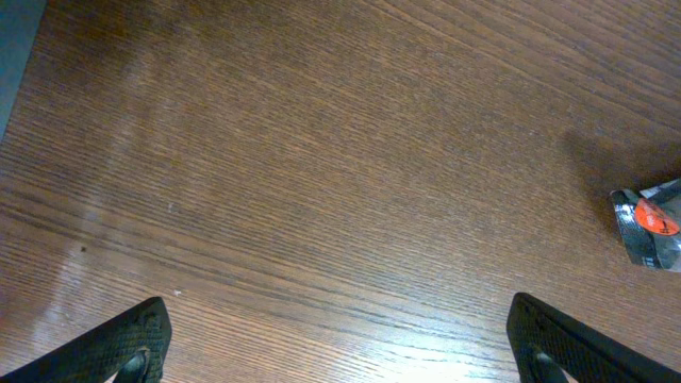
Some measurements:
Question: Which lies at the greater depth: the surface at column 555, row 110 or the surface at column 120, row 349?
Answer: The surface at column 555, row 110.

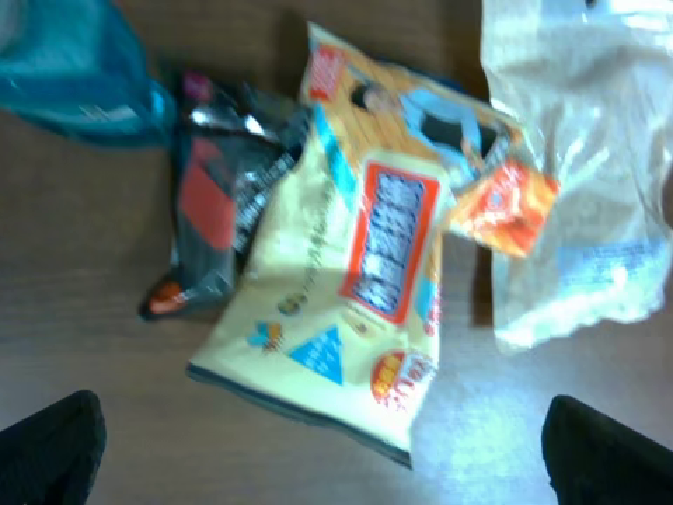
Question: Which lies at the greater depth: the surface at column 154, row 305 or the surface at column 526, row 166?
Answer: The surface at column 526, row 166.

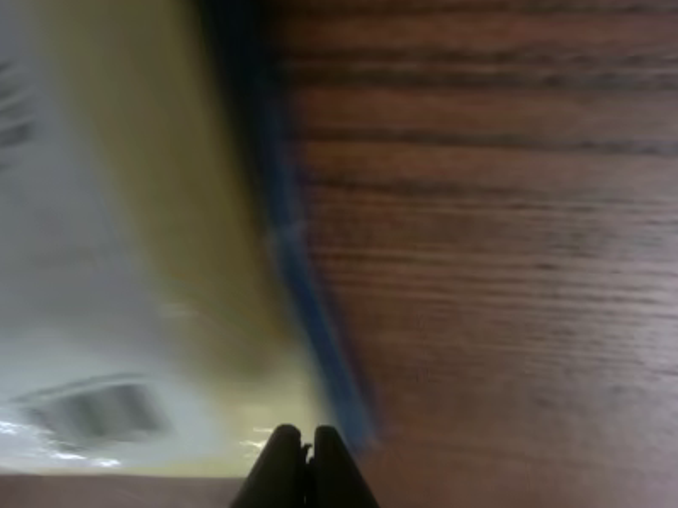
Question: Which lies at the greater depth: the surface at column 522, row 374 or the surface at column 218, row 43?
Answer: The surface at column 522, row 374.

